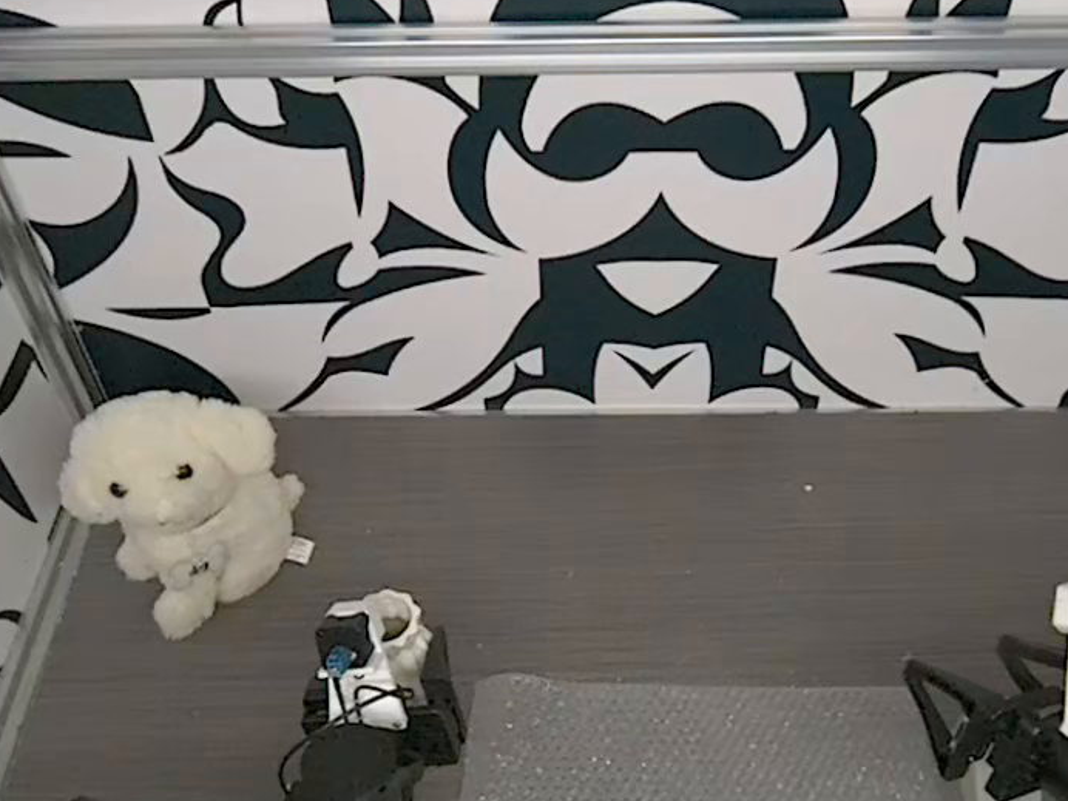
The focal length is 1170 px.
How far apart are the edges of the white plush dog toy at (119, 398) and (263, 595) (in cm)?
22.2
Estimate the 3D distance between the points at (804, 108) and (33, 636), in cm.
86.5
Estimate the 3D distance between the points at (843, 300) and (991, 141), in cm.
20.2
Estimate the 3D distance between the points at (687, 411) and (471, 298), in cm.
26.7
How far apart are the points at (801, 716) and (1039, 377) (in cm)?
50.0
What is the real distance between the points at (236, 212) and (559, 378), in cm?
36.0
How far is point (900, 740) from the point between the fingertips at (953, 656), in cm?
20.2
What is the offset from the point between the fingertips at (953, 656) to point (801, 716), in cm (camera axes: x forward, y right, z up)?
19.8, -7.1, -7.2
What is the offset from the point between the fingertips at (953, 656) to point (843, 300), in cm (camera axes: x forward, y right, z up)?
36.0, -0.2, 31.8
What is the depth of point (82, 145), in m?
1.025
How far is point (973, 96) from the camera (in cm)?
100.5
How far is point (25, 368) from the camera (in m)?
1.157
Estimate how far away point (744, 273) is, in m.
1.136
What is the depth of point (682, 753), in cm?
98.4
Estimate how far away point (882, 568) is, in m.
1.090
